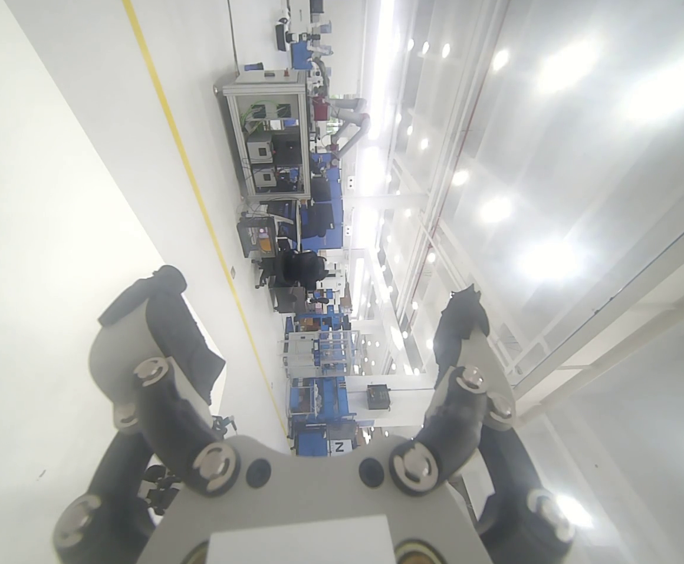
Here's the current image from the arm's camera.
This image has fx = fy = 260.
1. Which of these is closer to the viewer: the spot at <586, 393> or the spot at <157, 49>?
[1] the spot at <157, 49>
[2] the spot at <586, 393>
[1] the spot at <157, 49>
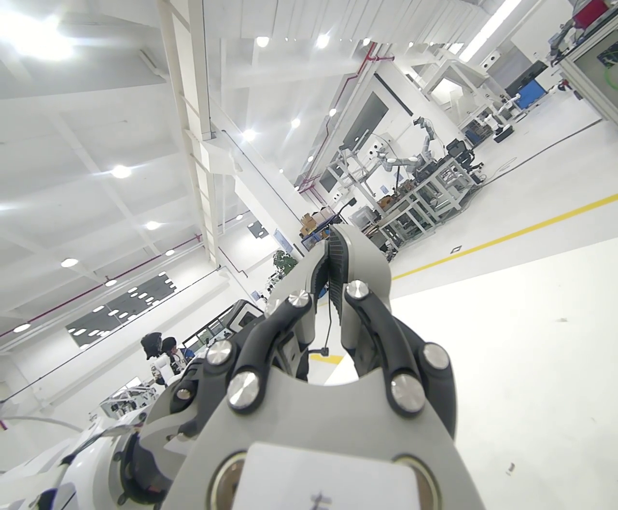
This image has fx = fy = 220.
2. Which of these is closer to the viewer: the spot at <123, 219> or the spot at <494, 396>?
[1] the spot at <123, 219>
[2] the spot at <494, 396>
[2] the spot at <494, 396>
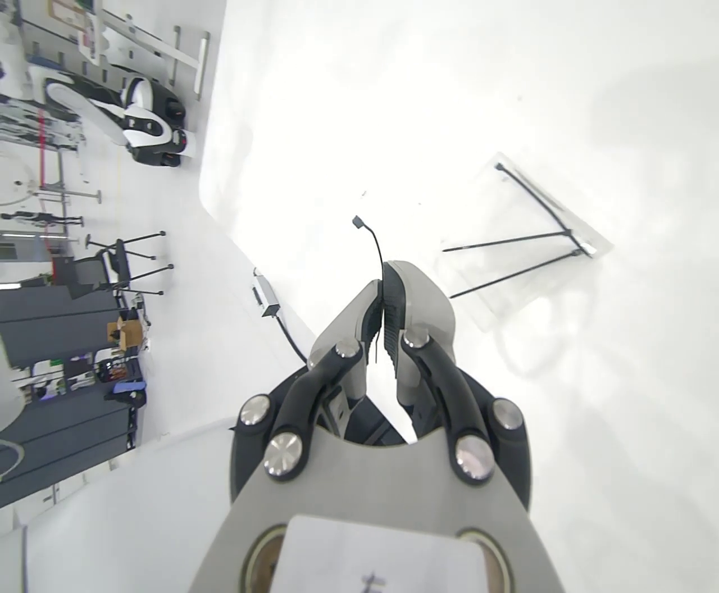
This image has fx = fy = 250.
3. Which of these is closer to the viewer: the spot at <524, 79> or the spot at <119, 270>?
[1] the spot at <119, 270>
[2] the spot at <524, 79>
[2] the spot at <524, 79>
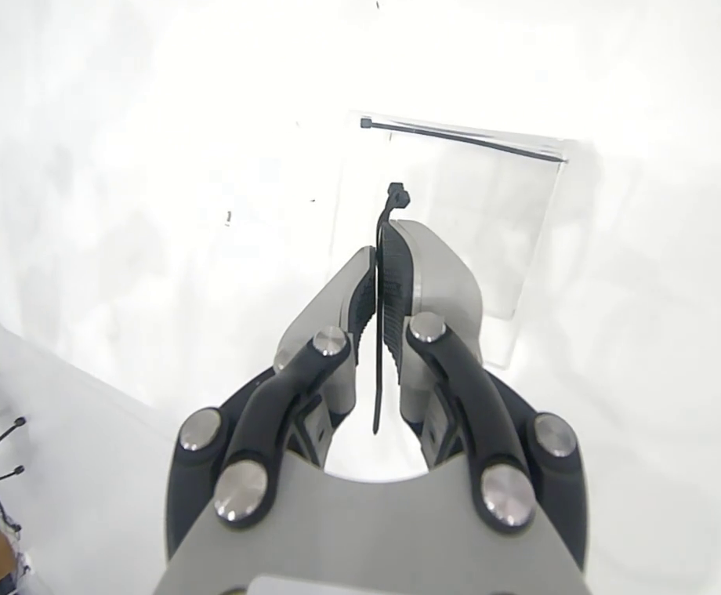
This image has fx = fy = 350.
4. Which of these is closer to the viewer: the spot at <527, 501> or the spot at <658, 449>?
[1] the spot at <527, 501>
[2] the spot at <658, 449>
[1] the spot at <527, 501>
